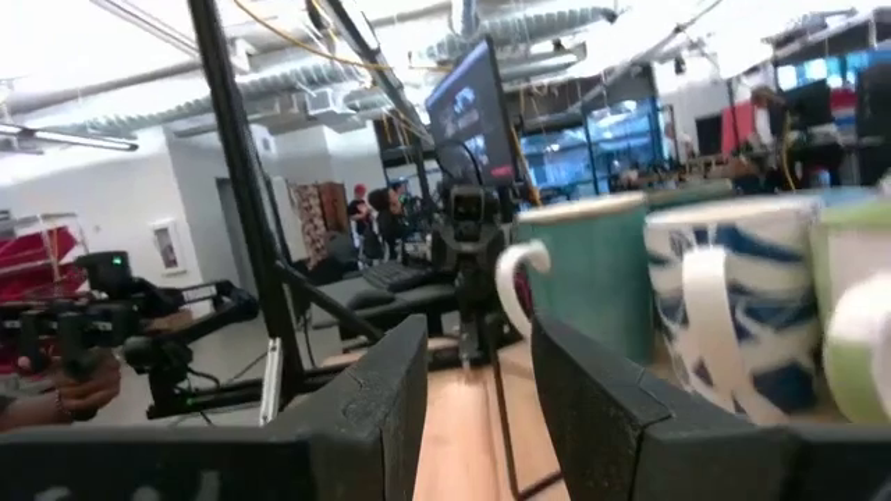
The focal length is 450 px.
end effector tip to the white-and-blue mug distance - 16.2 cm
